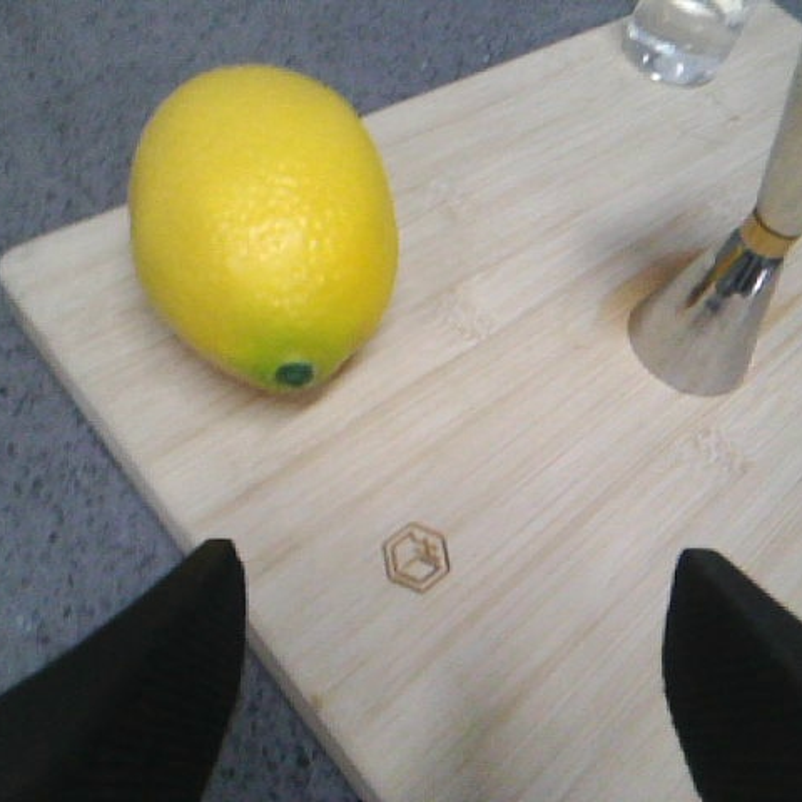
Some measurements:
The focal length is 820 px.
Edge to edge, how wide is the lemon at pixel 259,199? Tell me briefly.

That'd be about 6.2 cm.

